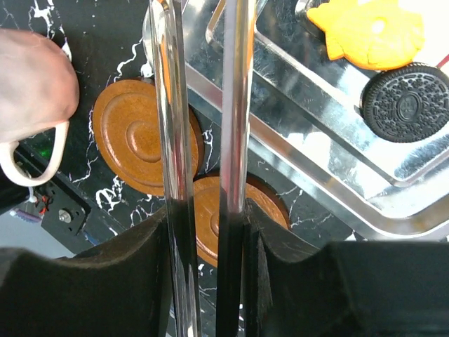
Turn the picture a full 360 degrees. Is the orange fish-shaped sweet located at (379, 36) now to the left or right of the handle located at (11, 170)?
right
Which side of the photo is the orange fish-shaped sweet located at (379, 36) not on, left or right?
left
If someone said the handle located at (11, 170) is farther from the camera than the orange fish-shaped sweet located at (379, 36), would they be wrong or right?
right
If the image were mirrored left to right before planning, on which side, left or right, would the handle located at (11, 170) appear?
right
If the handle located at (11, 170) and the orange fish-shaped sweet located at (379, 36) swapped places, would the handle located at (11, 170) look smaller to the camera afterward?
no
